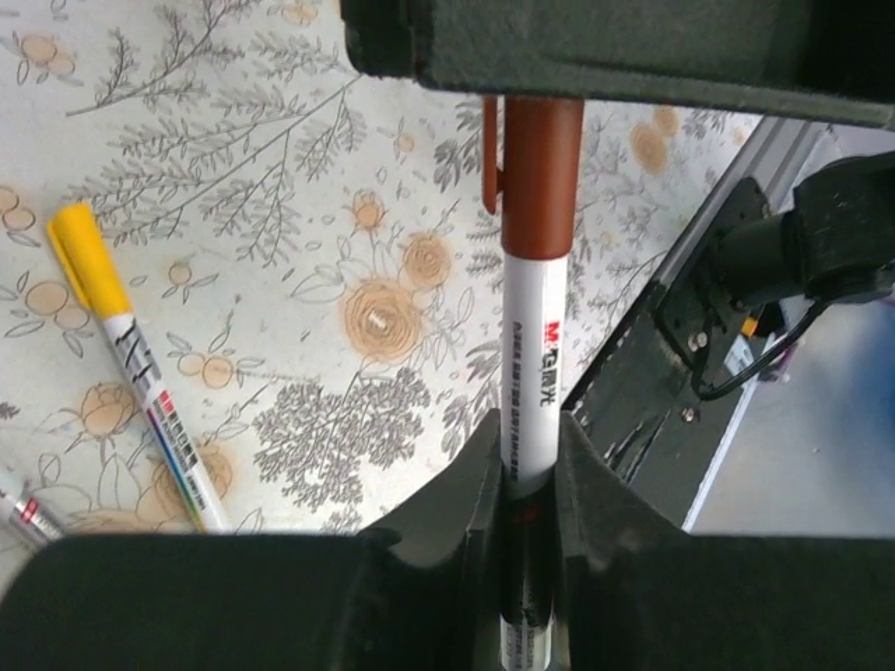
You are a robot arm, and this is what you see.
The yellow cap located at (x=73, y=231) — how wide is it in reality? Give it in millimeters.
16 millimeters.
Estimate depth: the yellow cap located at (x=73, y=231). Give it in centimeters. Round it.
21 centimeters.
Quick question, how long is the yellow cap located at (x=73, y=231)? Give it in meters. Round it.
0.04 meters.
